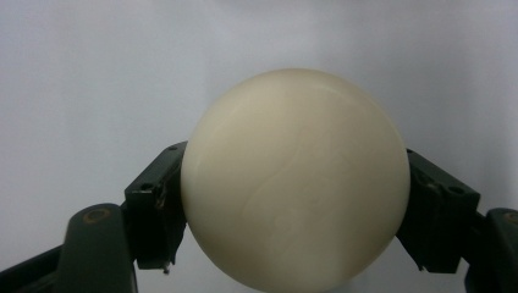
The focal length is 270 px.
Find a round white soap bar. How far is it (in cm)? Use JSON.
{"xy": [296, 173], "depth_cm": 5.9}
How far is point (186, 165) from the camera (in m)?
0.067
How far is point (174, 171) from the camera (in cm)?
7.4
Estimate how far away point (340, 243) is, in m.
0.063
